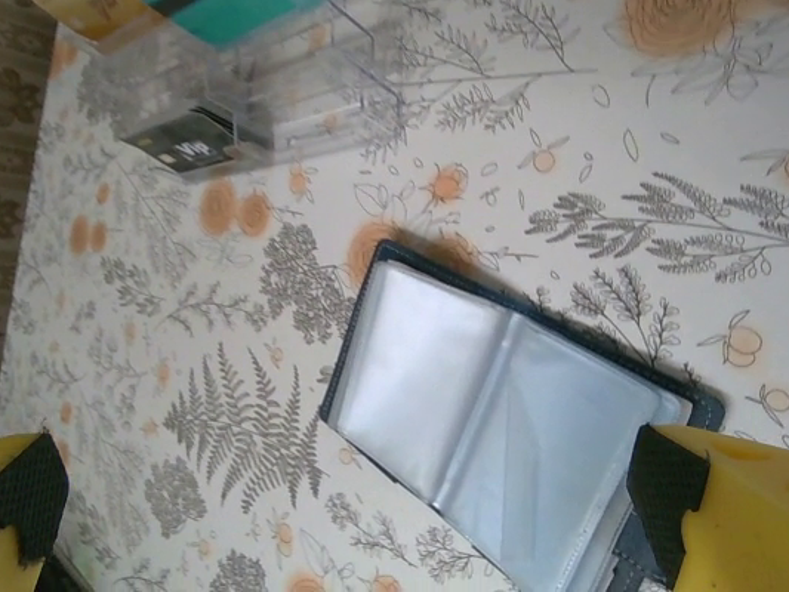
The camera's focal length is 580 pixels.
Only counting the approach direction, the holder at pixel (501, 422) is forward of the fingertip plane by 11 centimetres.
The left/right displacement of the black card at pixel (182, 141) relative to the tool tip is 10 centimetres left.
Relative to my fingers, the holder at pixel (501, 422) is on my right.
